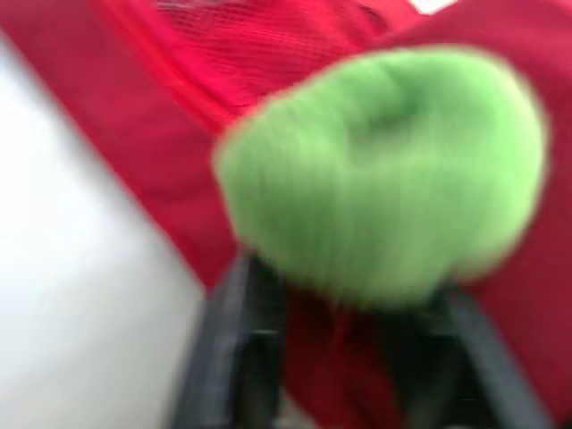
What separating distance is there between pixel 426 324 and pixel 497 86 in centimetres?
4.4

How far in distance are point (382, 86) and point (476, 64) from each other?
0.057 feet

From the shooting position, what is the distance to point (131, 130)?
126 mm

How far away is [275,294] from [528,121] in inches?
2.16

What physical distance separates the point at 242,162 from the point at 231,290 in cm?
2.3

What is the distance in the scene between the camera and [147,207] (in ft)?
0.393

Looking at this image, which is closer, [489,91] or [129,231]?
[489,91]

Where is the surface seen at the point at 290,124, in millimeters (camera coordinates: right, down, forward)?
(1, -16, 62)

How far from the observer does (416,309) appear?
0.199ft

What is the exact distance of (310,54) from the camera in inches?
5.32

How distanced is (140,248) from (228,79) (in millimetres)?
68

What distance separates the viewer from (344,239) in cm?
5.6

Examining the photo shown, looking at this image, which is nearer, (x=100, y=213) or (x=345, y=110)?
(x=345, y=110)

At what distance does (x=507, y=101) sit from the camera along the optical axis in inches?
2.37

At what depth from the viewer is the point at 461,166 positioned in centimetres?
5.5

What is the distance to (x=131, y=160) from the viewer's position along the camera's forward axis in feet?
0.395

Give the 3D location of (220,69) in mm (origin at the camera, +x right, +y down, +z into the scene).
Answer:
(-25, -54, 129)

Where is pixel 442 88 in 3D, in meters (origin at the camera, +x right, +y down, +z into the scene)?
(0.028, -0.023, 0.063)

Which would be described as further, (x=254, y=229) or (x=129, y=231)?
(x=129, y=231)

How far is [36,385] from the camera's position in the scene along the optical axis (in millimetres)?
95
